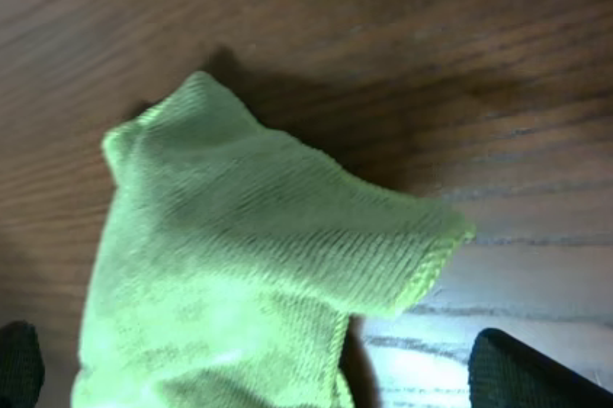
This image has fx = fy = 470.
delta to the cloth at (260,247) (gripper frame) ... Right by 0.2 cm, up by 0.2 cm, forward by 4.1 cm.
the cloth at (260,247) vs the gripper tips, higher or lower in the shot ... Higher.
